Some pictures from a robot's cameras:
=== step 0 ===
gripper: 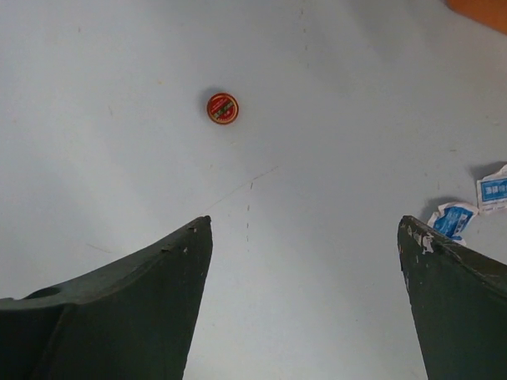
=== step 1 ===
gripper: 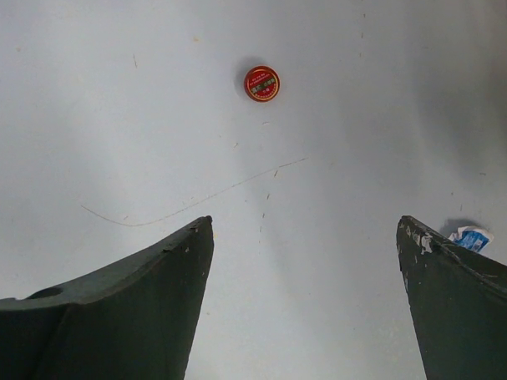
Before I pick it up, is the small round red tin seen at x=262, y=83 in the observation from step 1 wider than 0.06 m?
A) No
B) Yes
A
